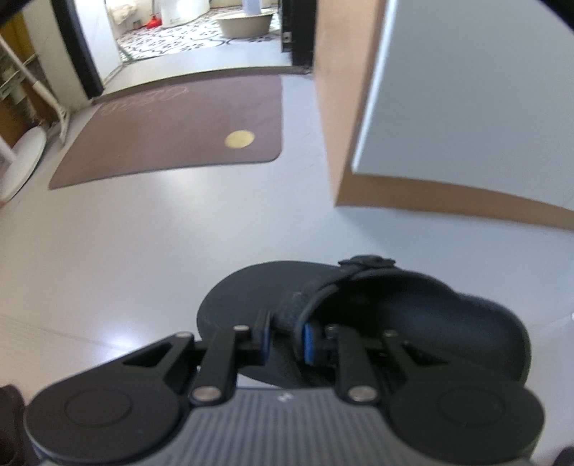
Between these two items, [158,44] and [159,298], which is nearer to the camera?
[159,298]

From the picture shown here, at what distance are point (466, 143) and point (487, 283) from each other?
0.751 feet

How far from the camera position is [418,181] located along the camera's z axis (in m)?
0.327

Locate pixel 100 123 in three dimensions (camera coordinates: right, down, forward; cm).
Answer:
(-51.0, -35.9, 53.4)

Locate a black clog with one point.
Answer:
(412, 315)

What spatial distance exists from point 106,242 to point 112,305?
113 millimetres

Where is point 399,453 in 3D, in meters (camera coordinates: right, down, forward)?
(0.023, 0.041, 0.039)

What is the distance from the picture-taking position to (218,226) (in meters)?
0.377

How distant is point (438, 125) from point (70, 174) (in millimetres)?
707

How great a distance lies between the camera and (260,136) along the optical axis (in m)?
0.468

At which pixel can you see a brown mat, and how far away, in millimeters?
(172, 125), 496 millimeters

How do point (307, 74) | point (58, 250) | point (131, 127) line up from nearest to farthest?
point (58, 250), point (131, 127), point (307, 74)

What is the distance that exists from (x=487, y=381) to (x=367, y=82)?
25.8 centimetres

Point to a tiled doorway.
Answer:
(201, 25)

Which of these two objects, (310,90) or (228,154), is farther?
(310,90)

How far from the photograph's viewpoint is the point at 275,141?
461 millimetres

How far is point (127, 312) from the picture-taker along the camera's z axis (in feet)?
1.035

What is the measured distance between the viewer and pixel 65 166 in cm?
46.3

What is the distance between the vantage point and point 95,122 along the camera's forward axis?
1.774ft

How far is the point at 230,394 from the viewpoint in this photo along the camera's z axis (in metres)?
0.062
